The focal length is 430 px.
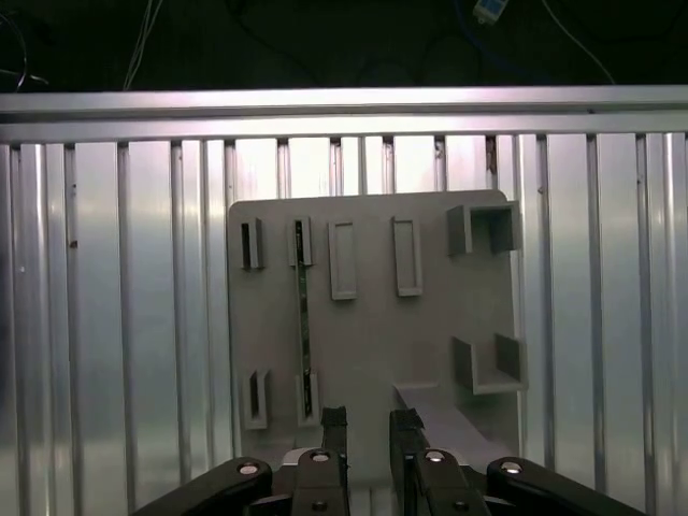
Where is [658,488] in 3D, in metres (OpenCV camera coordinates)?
(0.243, 0.174, 0.325)

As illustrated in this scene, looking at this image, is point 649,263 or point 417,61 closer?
point 649,263

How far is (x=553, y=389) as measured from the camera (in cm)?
32.4

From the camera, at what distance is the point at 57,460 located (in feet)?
1.030

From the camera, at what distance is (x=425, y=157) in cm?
32.3

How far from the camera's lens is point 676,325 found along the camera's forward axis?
0.328 metres

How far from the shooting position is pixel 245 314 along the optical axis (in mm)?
311

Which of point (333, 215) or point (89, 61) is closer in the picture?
point (333, 215)

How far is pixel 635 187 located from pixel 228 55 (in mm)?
1102

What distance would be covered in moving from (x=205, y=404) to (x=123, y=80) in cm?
113.2

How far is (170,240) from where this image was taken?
12.49 inches

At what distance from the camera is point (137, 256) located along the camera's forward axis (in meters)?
0.317

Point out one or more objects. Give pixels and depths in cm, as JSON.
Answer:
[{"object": "grey fixture plate", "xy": [431, 323], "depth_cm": 31.4}]

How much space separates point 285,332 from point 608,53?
135.5 centimetres

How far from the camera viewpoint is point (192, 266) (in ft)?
1.044

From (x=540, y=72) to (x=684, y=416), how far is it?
1117mm

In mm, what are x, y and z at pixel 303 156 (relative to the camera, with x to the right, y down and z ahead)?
(-30, -81, 321)
